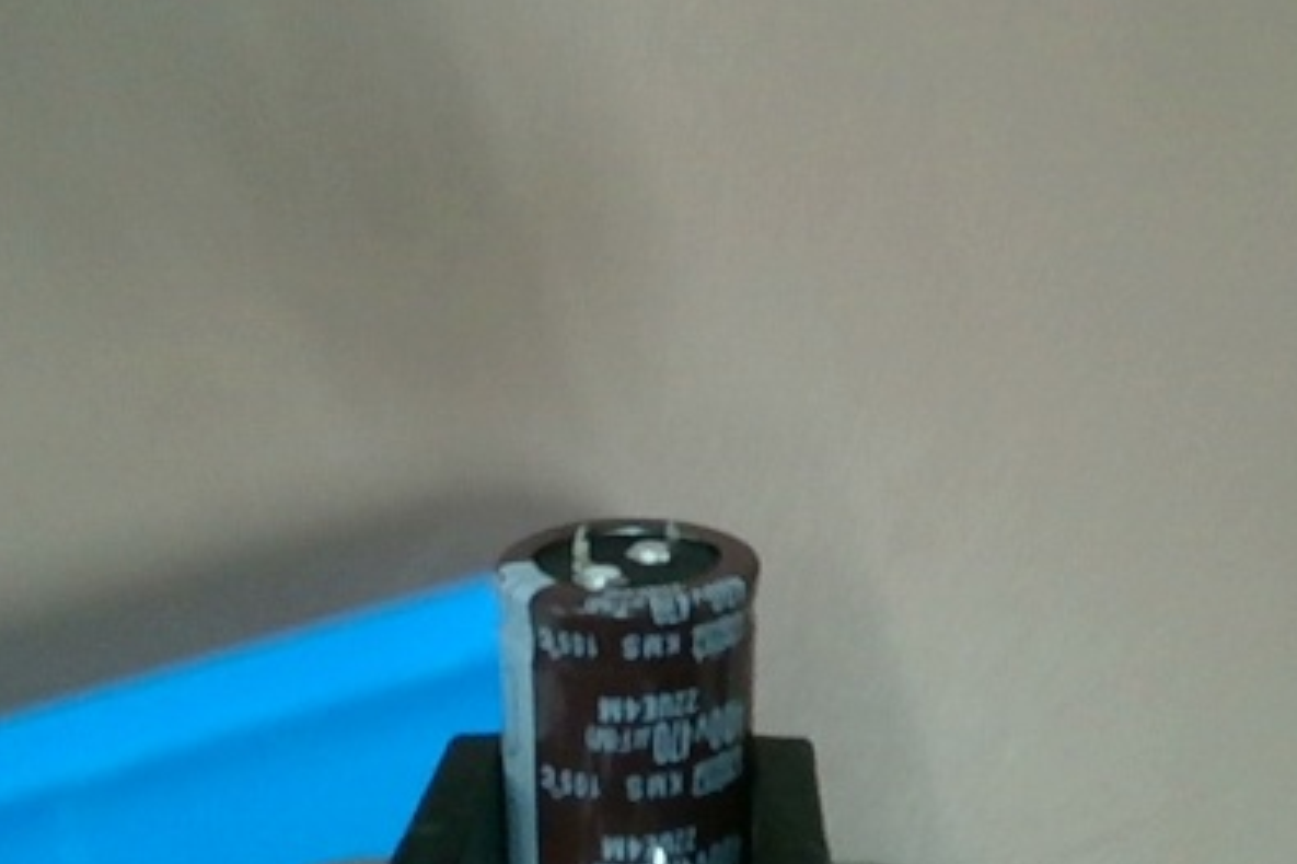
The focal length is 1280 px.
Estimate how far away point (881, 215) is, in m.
0.263
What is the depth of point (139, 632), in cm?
26.1
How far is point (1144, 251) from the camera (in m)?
0.269
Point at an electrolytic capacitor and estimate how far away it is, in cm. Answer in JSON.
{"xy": [625, 737], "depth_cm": 14.0}
